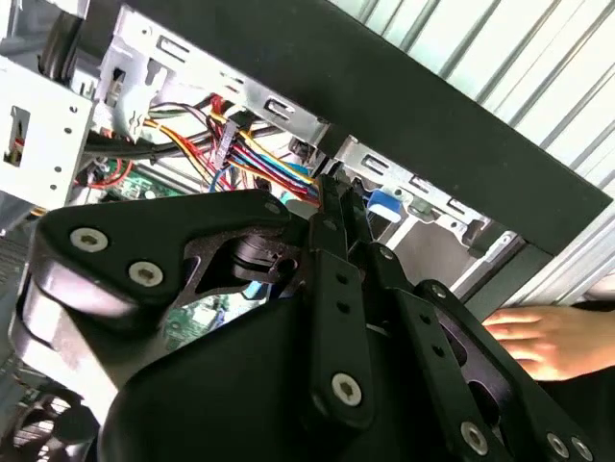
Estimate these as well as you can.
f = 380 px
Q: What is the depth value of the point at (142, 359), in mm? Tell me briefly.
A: Seen from the camera, the point at (142, 359) lies at a depth of 68 millimetres.
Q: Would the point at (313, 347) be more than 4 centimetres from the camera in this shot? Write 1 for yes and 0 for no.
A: 1
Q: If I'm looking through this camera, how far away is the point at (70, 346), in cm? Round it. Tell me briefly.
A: Measured from the camera, the point at (70, 346) is 7 centimetres away.
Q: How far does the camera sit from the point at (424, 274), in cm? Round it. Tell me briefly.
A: The point at (424, 274) is at a depth of 27 centimetres.
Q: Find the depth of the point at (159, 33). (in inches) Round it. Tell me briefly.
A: The point at (159, 33) is at a depth of 5 inches.
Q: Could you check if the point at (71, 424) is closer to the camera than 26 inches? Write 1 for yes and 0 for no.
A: 1
